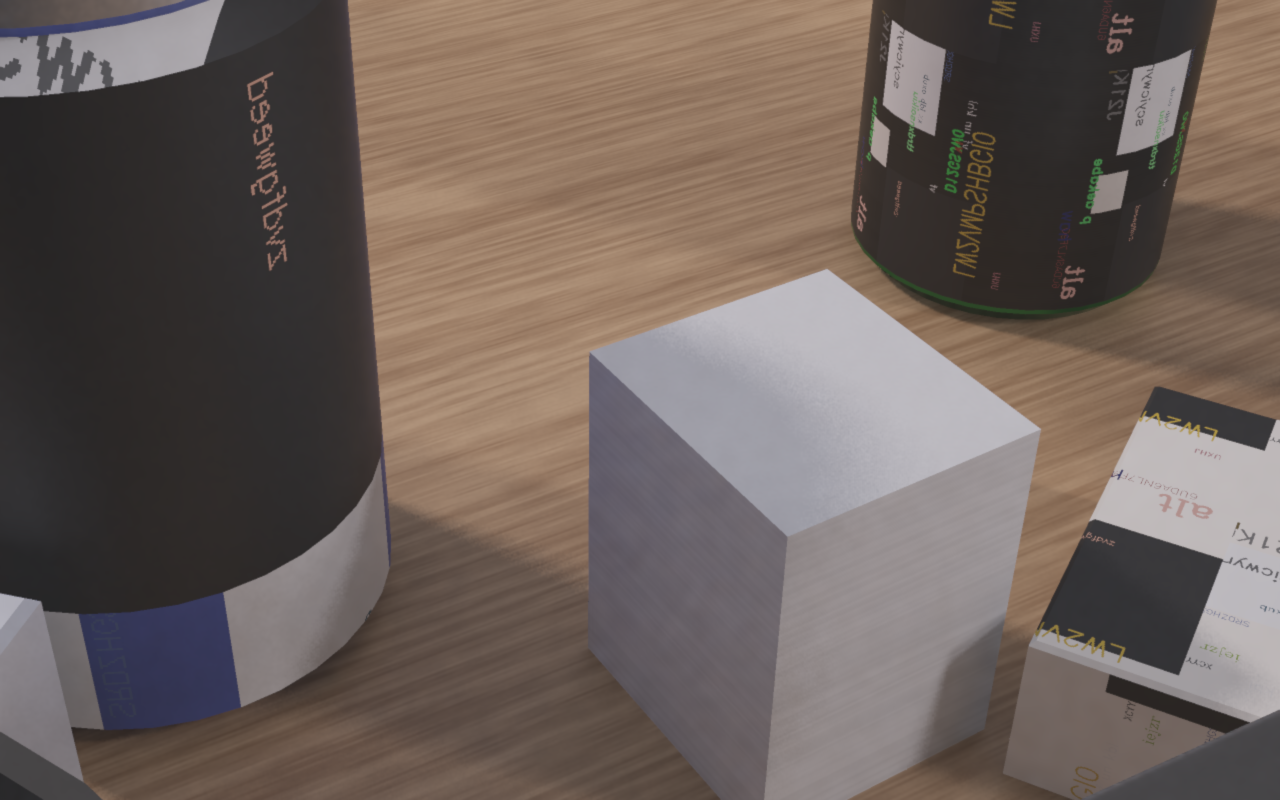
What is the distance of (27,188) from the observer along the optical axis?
0.214m

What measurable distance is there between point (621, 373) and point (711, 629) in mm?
38

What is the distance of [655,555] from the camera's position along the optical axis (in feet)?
0.852

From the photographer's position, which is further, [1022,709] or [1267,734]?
[1022,709]

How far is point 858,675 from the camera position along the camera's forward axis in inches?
9.90

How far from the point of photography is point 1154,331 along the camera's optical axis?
36.8cm

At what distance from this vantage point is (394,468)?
0.328 meters

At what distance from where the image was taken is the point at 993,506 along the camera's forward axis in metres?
0.248

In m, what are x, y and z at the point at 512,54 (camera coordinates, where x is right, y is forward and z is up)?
(-0.033, 0.465, 0.088)

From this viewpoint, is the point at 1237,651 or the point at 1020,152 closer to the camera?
the point at 1237,651

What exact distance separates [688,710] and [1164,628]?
0.227 ft

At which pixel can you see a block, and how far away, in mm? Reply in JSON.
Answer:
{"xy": [801, 539], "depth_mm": 228}

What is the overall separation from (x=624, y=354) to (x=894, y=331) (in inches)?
1.56

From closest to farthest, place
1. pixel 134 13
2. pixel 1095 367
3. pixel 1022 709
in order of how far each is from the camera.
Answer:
pixel 134 13 → pixel 1022 709 → pixel 1095 367

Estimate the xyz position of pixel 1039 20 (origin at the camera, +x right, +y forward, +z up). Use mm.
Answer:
(72, 329, 69)

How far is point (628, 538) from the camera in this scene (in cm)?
26.6

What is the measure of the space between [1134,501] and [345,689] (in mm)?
126

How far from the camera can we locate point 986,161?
348mm
